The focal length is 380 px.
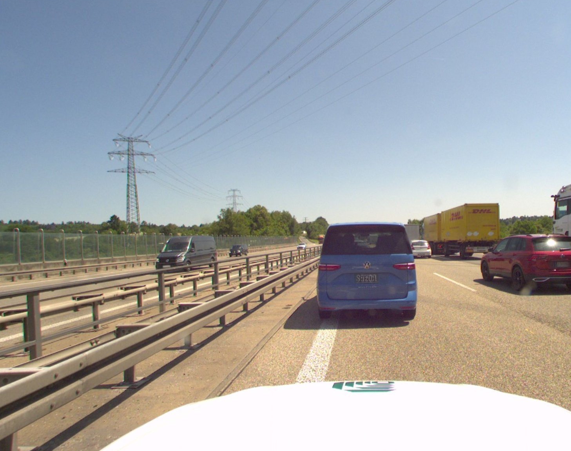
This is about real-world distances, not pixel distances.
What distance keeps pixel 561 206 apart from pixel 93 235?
123 feet

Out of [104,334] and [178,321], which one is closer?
[178,321]

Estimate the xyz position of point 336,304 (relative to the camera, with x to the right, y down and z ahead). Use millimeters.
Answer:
(952, 1382, 6644)

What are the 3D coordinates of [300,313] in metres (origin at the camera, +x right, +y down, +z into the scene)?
(0.39, 1.81, 7.92)

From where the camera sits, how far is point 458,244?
1169 inches

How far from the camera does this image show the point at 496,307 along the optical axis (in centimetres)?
755

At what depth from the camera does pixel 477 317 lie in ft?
21.7

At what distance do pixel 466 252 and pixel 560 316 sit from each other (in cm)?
2080

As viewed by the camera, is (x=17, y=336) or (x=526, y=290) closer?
(x=17, y=336)

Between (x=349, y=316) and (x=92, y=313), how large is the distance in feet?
22.2

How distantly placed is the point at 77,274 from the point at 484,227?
31.9 meters

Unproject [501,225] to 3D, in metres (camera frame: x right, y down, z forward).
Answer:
(15.53, 0.00, 24.83)

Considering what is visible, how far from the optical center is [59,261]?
113 feet

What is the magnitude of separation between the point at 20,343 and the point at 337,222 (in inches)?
213

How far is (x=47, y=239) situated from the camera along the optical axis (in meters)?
33.4

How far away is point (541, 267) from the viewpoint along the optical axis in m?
9.07

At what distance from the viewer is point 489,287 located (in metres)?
10.6

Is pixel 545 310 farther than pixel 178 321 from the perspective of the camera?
Yes

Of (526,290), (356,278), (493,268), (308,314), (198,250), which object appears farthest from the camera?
(198,250)

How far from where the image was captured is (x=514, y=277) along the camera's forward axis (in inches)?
400

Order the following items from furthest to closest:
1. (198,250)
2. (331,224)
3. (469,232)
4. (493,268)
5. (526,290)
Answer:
(198,250), (469,232), (493,268), (526,290), (331,224)

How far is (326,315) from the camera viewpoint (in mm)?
6711

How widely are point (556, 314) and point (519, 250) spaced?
3742mm
